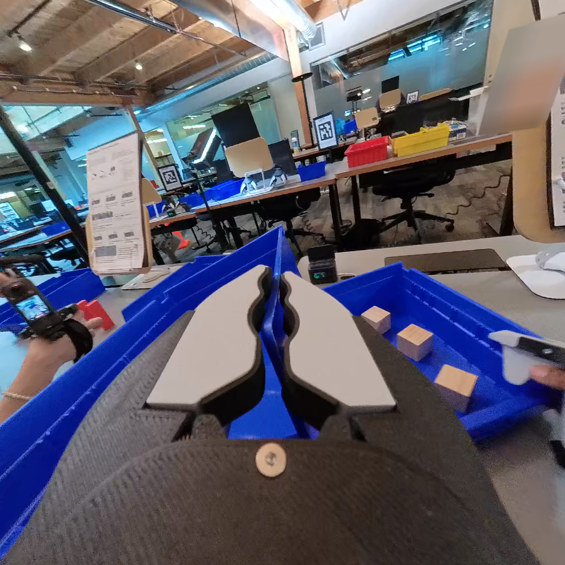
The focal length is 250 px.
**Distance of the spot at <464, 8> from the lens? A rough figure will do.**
5.0 m

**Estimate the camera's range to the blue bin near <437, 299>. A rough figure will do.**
0.4 m

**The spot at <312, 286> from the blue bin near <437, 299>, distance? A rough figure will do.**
0.4 m

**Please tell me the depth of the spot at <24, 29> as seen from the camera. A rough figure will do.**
3.8 m

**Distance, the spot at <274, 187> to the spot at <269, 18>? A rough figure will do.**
4.7 m

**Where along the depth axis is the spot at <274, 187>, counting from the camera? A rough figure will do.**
2.1 m

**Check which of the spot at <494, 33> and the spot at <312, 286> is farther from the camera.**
the spot at <494, 33>

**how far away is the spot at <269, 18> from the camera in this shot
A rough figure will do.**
4.6 m

